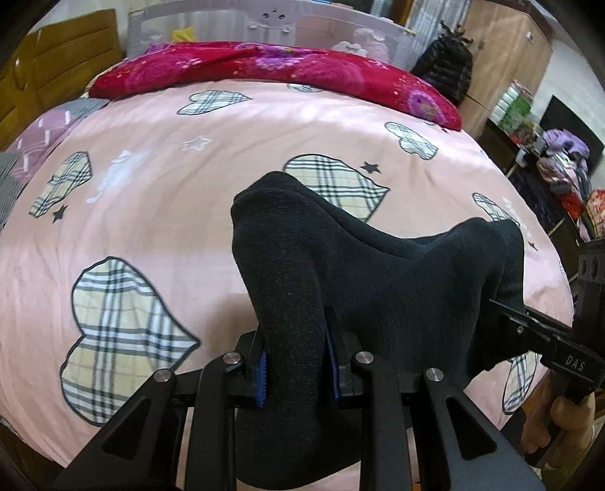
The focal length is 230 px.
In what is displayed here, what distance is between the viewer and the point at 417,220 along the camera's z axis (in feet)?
1.158

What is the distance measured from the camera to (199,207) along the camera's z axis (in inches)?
11.60

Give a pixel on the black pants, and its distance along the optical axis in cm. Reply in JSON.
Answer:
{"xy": [378, 286], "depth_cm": 12.5}

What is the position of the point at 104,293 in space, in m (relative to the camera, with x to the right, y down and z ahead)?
(-0.226, 0.046, 0.199)

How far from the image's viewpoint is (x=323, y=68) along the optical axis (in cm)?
61.0

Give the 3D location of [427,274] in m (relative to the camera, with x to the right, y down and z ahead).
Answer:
(0.077, 0.012, 0.123)

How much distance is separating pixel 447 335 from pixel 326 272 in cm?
8.7

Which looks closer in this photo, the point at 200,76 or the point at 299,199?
the point at 299,199

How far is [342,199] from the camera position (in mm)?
348

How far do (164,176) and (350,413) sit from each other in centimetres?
39.0

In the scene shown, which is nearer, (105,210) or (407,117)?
(105,210)

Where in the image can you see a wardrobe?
(507, 60)

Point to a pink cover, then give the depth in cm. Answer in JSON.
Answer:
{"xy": [188, 226], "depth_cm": 27.5}

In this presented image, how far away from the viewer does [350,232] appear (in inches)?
5.48

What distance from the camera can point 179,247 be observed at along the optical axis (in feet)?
0.836

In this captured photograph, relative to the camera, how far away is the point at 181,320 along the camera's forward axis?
0.207 metres

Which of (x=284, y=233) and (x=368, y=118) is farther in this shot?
(x=368, y=118)

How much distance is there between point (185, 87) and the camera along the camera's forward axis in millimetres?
560

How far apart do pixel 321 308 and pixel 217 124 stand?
0.479m

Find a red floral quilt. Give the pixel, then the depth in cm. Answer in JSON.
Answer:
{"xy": [264, 68], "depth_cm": 59.5}

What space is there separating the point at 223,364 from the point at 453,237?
0.528 feet
